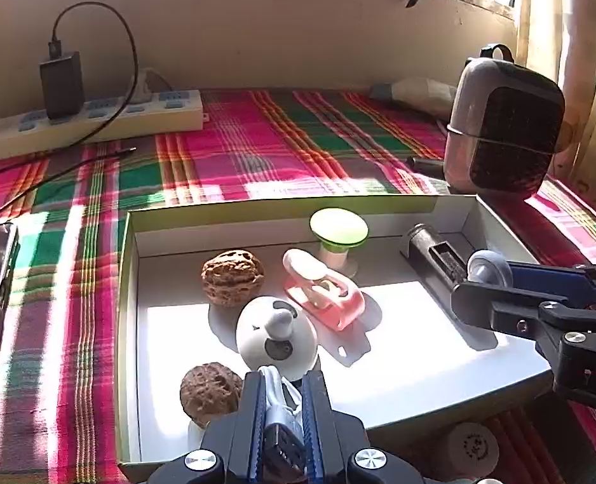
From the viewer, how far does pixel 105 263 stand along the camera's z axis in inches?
8.79

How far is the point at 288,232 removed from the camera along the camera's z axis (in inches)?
9.67

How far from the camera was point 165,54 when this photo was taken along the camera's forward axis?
45.9 cm

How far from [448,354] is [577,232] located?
27.7 cm

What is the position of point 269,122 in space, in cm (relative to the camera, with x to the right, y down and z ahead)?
(-3.1, -13.6, 43.2)

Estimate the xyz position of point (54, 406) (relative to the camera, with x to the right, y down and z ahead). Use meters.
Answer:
(-0.113, 0.074, 0.144)

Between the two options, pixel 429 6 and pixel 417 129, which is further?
pixel 429 6

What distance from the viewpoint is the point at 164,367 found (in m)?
0.17

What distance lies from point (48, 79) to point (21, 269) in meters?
0.23

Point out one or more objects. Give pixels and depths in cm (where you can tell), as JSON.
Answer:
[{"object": "coiled white cable", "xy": [279, 399]}, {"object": "walnut", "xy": [213, 392], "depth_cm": 13.8}, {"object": "desk", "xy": [60, 297], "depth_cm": 19.7}, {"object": "white panda-like dome", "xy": [276, 335], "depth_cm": 16.9}, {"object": "open white box", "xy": [130, 335]}]

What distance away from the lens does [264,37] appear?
1.613 feet

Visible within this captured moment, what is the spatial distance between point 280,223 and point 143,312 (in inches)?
3.84

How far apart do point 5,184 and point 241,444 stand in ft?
1.15

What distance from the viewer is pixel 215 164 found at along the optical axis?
0.33 m

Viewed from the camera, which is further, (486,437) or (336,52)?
(336,52)

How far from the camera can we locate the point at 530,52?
484 mm

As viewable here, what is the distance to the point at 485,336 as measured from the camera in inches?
8.32

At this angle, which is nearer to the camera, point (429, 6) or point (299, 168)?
point (299, 168)
